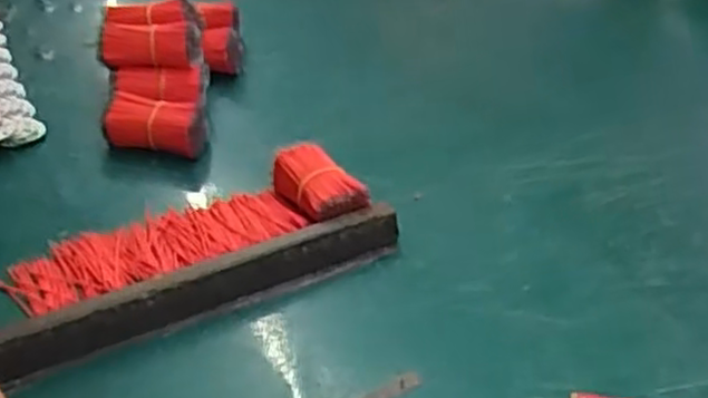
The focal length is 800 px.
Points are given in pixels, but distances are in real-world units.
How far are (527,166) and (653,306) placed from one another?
0.153 meters

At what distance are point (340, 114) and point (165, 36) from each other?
150mm

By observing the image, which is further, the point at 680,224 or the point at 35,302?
the point at 680,224

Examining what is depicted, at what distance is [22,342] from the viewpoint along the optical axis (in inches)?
15.70

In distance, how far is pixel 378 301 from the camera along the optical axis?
1.466ft

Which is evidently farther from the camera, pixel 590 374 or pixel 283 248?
pixel 283 248

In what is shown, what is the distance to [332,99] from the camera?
27.14 inches

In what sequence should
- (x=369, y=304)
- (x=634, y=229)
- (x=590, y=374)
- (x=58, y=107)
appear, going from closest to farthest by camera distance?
(x=590, y=374) < (x=369, y=304) < (x=634, y=229) < (x=58, y=107)

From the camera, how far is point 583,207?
519 mm

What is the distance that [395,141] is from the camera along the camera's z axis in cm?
60.6

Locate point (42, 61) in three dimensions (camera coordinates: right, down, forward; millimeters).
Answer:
(-273, -121, 721)

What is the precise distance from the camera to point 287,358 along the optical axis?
41.7cm

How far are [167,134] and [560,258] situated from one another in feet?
0.926

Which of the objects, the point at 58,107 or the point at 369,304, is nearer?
the point at 369,304

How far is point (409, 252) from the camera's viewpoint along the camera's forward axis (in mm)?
481

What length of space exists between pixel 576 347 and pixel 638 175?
0.190 metres

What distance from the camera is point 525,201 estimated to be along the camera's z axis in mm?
529

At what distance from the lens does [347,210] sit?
0.480 m

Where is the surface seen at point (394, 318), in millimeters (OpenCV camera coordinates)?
(22, 64, 435)

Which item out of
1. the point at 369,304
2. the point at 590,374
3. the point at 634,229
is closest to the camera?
the point at 590,374

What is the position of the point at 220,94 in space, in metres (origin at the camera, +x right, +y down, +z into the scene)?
(-0.110, -0.087, 0.668)

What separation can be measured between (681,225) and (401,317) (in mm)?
202

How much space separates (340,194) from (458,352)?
0.122m
